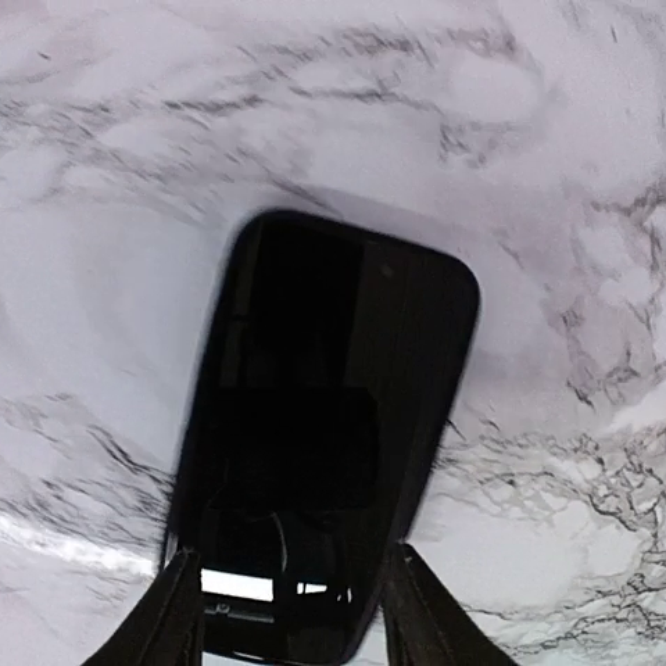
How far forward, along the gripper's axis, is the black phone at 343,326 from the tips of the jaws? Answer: Something like 60 millimeters.
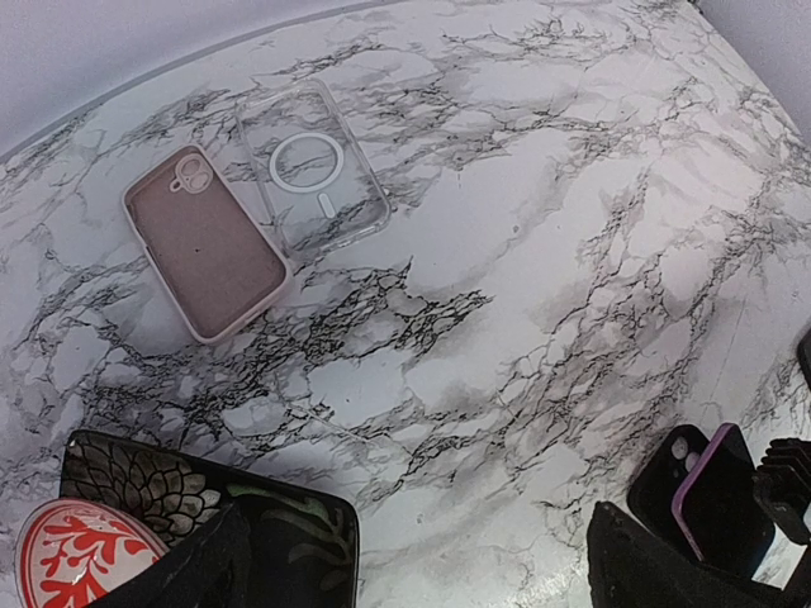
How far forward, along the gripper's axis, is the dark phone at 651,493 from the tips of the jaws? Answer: Something like 99 millimeters.
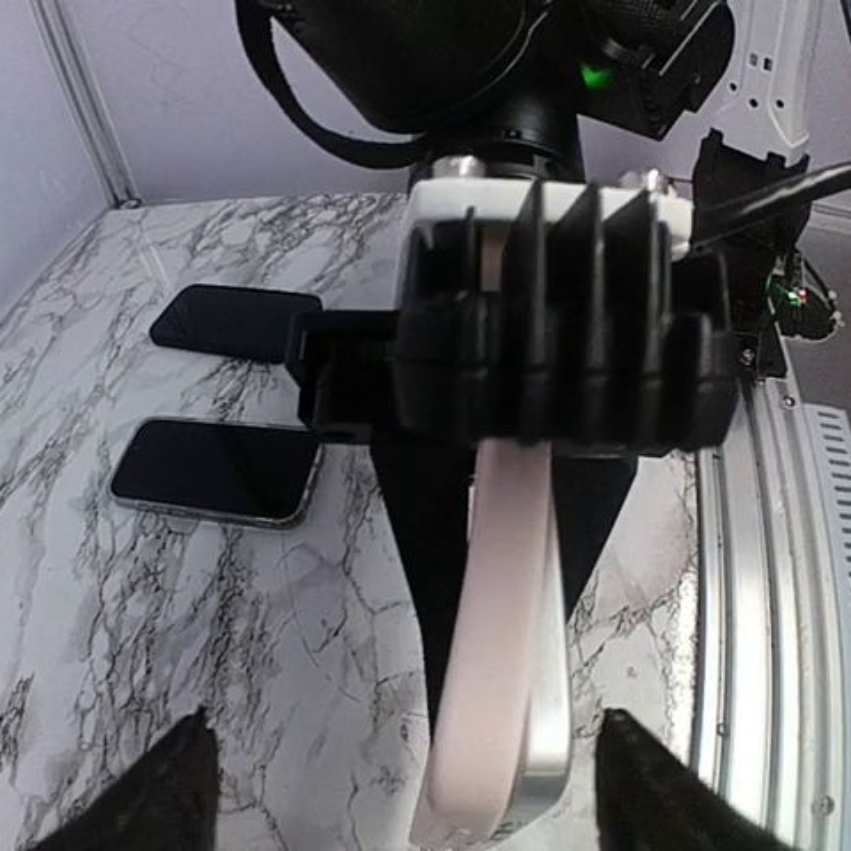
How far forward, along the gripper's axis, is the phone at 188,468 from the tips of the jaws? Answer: Something like 285 millimeters.
